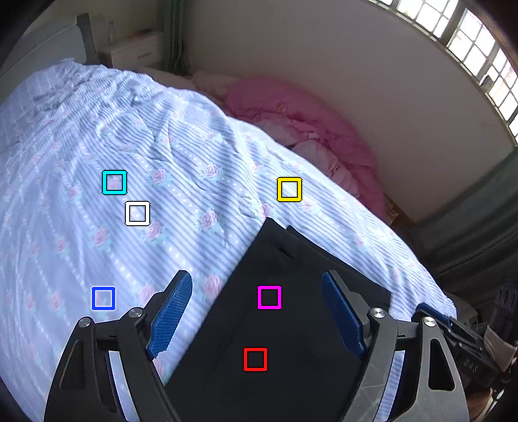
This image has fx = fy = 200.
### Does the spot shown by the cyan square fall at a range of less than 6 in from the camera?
No.

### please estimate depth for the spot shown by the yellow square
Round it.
Close to 10 in.

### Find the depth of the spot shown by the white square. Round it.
Somewhere near 8 in.

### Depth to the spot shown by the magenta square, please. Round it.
Depth: 7 in.

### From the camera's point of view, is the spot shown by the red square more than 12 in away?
No.

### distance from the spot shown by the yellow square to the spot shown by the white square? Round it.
Just about 8 in.

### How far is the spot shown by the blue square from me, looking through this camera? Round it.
Its depth is about 6 in.

